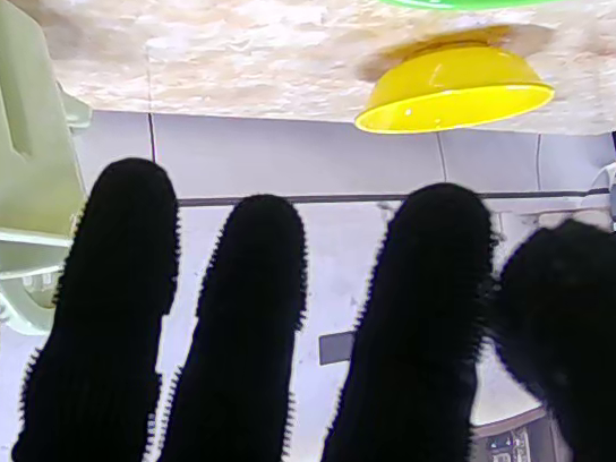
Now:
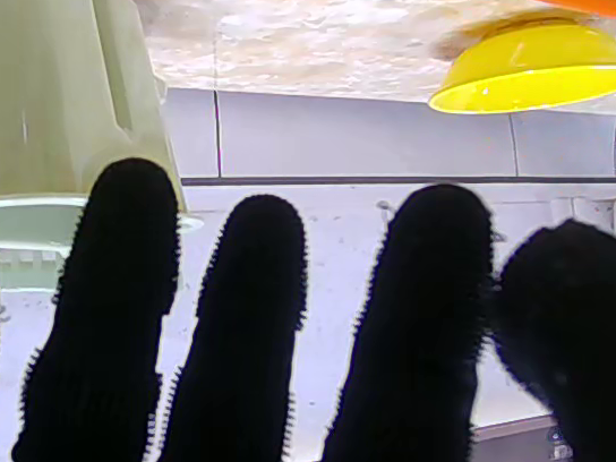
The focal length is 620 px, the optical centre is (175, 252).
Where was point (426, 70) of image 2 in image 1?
[352, 92]
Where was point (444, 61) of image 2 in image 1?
[368, 83]
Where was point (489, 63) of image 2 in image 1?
[410, 84]
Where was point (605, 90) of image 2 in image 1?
[520, 108]
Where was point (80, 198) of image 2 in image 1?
out of view
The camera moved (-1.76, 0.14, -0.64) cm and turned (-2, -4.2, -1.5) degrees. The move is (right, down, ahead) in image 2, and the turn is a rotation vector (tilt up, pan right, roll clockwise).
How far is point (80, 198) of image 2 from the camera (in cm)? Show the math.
Same point in image 1: out of view, so can't triangulate
Estimated depth ≈ 18.2 cm
